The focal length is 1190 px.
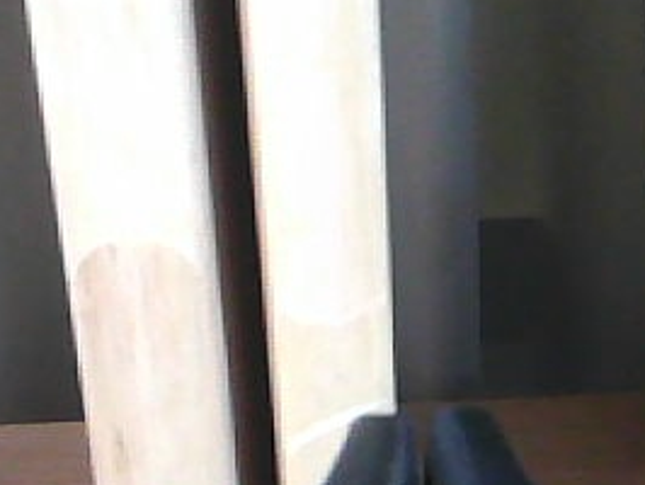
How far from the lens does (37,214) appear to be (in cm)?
54.0

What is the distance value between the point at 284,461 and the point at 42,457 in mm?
308

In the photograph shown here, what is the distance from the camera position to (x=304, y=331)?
177 mm

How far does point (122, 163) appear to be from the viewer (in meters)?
0.16

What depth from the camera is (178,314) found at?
0.17 metres

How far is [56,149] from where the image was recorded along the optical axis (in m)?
0.16

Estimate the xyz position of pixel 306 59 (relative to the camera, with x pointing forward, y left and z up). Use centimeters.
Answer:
(15.5, 0.2, 2.4)

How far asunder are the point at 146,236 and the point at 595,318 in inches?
15.57

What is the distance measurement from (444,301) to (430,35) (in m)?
0.12

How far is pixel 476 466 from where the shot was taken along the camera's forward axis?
4.47 inches

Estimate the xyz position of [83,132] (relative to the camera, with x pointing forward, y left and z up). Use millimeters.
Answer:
(155, 30, 14)

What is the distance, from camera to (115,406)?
175 millimetres

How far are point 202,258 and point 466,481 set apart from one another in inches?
2.75

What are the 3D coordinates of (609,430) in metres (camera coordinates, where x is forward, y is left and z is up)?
(0.456, -0.110, -0.072)

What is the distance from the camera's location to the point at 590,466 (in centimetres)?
43.6

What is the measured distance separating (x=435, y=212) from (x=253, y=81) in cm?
38.0

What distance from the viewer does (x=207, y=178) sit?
0.548 feet
